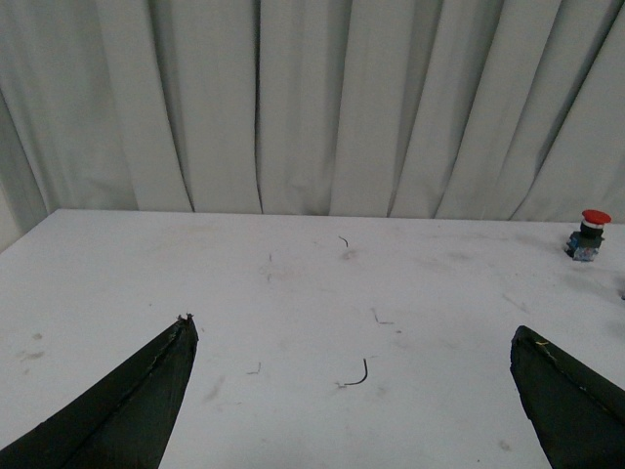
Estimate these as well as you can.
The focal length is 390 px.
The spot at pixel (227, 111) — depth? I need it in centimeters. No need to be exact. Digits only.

58

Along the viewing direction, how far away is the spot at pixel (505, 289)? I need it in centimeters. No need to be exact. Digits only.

54

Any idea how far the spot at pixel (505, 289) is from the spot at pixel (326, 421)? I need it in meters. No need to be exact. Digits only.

0.33

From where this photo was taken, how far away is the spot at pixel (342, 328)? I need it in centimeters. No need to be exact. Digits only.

46

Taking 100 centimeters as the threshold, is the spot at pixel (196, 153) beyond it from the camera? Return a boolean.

false

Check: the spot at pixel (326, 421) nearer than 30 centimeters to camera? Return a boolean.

false

